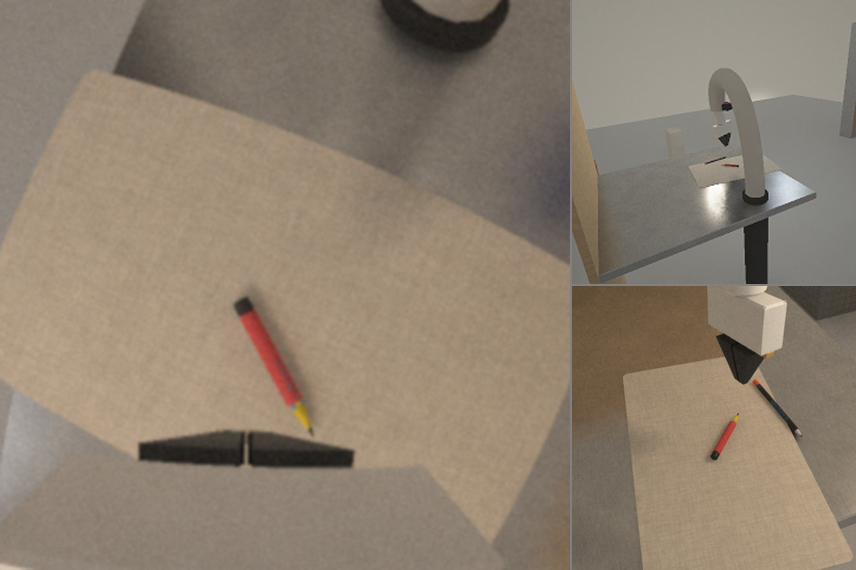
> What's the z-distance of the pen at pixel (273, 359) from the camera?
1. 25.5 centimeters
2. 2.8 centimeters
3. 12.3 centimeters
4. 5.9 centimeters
1
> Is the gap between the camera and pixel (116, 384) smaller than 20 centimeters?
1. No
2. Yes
1
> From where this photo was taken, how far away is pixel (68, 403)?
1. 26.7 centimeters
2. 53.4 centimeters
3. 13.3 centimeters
1
